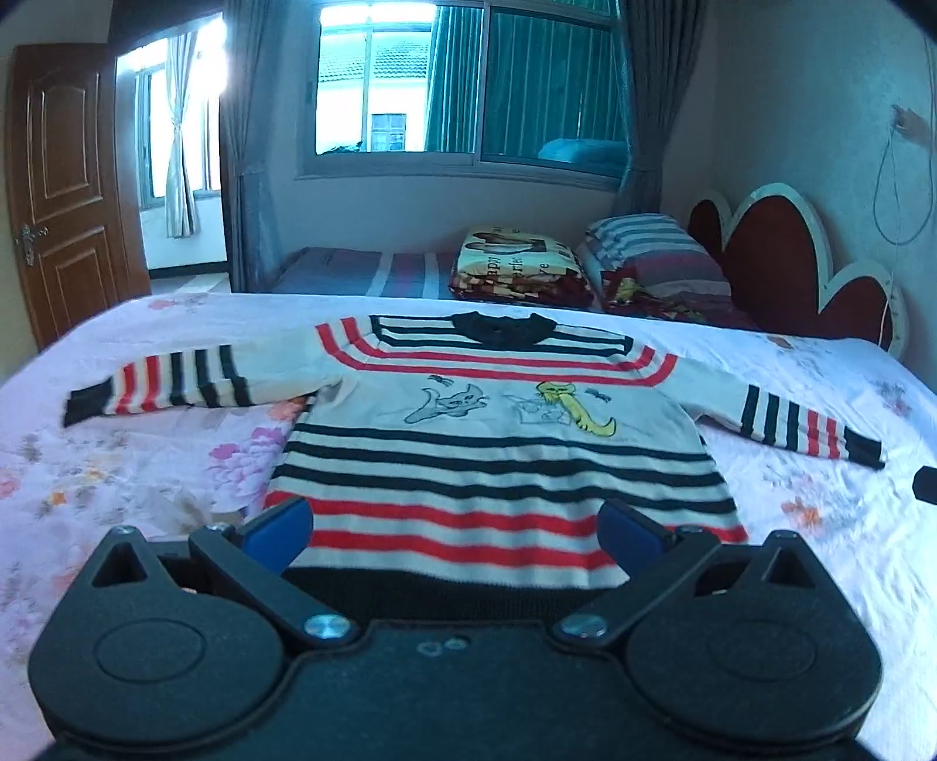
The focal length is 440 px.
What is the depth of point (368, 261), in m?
1.796
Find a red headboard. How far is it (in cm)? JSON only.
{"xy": [772, 249], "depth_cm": 131.5}
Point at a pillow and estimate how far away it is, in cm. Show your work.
Position in the image: (502, 263)
Endpoints: (456, 260), (581, 270)
Span in pixels = √((581 - 456)² + (270 - 260)²) = 125 px
Actual span ≈ 44.0 cm
Depth = focal length × actual span / span in pixels = 440 × 44.0 / 125 = 154.9 cm
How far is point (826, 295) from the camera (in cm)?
105.9
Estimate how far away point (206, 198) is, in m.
2.847
